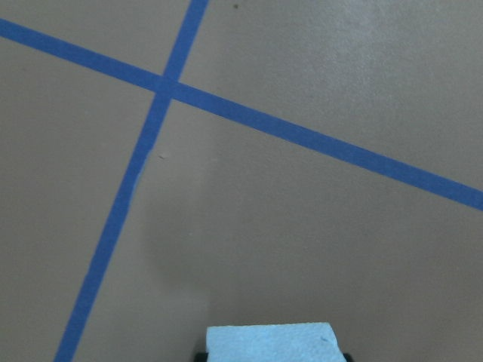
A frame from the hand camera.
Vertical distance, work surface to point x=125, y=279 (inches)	0.0
